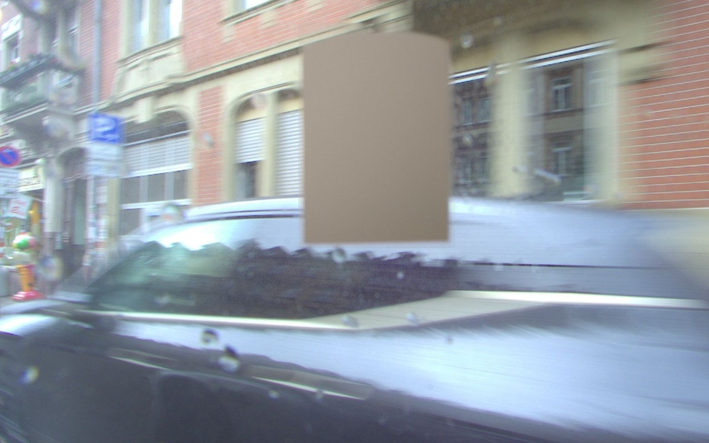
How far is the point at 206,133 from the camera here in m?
8.59

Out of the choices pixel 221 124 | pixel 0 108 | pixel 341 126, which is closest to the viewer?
pixel 341 126

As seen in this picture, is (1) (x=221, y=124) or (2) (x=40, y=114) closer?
(1) (x=221, y=124)

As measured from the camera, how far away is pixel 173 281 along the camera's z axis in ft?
11.0

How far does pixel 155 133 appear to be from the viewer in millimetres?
10494

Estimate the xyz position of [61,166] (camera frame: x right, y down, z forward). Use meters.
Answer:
(-7.58, -1.36, 12.21)

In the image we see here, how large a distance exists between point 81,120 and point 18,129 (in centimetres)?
226

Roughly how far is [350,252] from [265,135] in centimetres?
624

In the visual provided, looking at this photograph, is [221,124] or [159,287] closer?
[159,287]

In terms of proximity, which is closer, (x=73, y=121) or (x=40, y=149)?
(x=73, y=121)

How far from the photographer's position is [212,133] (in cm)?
844

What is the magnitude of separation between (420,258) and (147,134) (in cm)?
1056

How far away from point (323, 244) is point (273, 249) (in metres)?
0.31

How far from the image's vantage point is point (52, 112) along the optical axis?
36.5 feet

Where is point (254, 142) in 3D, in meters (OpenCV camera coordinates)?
(-1.74, -1.33, 8.02)

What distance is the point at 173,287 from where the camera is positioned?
3.39 metres

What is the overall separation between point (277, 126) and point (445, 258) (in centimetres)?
648

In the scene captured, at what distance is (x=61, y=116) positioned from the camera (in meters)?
11.3

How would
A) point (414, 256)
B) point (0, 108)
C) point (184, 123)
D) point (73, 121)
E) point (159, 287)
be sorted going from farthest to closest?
point (0, 108), point (73, 121), point (184, 123), point (159, 287), point (414, 256)

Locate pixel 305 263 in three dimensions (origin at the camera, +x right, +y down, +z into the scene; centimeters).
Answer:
(-20, 16, 181)

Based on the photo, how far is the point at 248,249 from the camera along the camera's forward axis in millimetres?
2005

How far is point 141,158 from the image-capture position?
10.4m

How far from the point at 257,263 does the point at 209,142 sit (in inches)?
278
